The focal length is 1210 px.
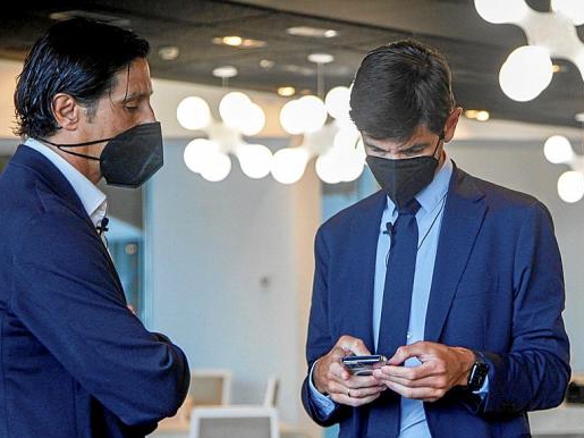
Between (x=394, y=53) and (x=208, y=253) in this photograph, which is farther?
(x=208, y=253)

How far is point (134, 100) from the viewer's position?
2.04 metres

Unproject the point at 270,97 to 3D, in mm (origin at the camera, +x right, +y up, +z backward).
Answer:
(-183, 1035, -10295)

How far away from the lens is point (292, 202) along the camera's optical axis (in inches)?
430

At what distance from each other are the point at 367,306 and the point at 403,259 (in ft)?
0.37

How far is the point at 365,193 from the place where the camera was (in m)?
12.9

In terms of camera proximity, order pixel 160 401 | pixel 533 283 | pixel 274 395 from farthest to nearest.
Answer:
pixel 274 395, pixel 533 283, pixel 160 401

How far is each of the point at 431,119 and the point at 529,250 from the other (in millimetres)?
292

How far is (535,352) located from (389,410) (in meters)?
0.28

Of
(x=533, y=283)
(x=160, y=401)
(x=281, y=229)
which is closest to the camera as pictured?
(x=160, y=401)

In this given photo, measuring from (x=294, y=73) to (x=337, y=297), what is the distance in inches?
262

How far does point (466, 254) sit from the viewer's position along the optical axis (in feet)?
7.11

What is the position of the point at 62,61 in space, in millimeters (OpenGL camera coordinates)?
(-372, 255, -1965)

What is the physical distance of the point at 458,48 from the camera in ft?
25.5

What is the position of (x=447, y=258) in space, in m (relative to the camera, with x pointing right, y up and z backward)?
(0.28, -0.07, -2.18)

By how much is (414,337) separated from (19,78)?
83cm

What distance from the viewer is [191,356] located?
1133 cm

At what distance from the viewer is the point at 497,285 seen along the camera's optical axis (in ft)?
7.08

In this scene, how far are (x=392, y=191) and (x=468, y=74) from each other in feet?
21.8

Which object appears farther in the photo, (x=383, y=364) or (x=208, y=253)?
(x=208, y=253)

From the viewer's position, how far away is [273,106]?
34.1 feet

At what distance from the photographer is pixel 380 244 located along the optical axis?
2301 mm
